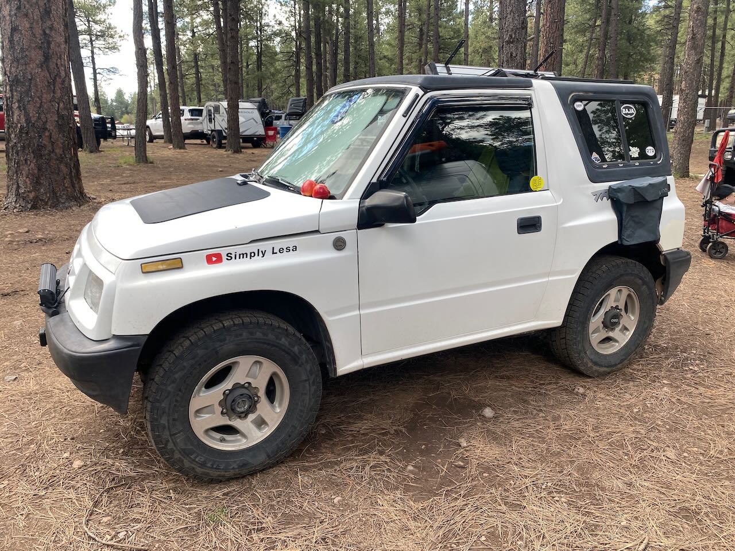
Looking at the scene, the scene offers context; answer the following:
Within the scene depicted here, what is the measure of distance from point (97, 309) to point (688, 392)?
3768mm

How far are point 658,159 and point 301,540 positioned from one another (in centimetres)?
347

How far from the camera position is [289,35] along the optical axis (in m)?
40.2

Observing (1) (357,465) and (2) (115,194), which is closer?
(1) (357,465)

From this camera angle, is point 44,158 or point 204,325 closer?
point 204,325

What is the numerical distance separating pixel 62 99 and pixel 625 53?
34699mm

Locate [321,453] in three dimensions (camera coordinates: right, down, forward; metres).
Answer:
(-0.26, 1.00, 3.11)

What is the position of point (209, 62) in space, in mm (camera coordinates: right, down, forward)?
(-14183, -19195, 49812)

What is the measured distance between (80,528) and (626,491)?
104 inches

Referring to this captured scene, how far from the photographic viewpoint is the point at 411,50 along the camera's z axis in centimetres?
4575

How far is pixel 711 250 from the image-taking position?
721cm

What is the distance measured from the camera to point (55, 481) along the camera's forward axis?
2.86 meters

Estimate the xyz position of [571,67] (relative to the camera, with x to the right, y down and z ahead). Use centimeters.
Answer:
(1536, -1566, 4166)

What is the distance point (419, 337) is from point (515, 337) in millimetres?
1773

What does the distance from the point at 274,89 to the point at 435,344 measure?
56142 mm

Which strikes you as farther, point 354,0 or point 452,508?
point 354,0

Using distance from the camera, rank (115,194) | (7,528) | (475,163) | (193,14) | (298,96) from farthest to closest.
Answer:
(298,96) → (193,14) → (115,194) → (475,163) → (7,528)

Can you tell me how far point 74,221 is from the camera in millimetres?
8297

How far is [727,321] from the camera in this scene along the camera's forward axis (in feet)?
16.8

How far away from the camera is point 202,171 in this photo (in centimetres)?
1619

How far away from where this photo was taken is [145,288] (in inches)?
98.6

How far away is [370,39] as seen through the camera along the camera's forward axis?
28234 mm

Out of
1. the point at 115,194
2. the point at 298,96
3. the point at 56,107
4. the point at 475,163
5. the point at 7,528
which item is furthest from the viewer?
the point at 298,96
